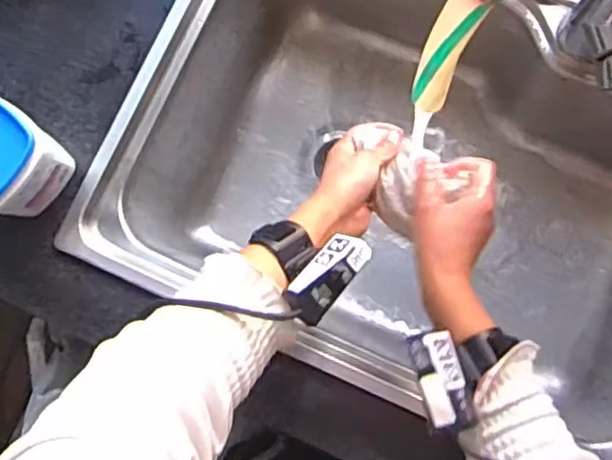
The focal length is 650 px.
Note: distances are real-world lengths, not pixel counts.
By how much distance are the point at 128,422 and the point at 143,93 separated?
1.300 feet

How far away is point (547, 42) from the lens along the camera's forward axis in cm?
62.9

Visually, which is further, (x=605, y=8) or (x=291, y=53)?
(x=291, y=53)

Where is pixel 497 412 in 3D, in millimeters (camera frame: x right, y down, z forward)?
(133, 126, 451)

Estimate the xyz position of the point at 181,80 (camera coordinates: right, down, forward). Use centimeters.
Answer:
(-13.3, -16.2, 69.9)

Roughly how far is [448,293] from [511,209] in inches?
14.93

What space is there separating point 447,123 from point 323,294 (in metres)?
0.484

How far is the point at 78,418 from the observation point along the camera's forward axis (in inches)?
14.61

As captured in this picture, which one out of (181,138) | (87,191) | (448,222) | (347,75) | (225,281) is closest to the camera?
(225,281)

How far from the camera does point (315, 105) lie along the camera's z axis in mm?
866

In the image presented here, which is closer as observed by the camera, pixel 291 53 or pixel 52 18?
pixel 52 18

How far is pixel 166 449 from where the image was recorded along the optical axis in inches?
14.40

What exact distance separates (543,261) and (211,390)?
52.5cm

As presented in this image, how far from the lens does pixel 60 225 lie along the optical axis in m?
0.658

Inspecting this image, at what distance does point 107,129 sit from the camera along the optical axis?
26.41 inches

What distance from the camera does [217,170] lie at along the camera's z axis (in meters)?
0.859

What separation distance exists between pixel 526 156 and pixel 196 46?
0.438m

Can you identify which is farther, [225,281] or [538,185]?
[538,185]

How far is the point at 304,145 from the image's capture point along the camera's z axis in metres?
0.864

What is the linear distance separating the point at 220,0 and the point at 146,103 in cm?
13.9

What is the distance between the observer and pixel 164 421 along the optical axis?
37.7 cm

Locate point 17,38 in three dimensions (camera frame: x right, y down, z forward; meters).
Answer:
(-0.315, -0.211, 0.725)

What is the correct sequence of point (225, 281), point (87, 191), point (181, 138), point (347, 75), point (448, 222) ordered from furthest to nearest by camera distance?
1. point (347, 75)
2. point (181, 138)
3. point (87, 191)
4. point (448, 222)
5. point (225, 281)
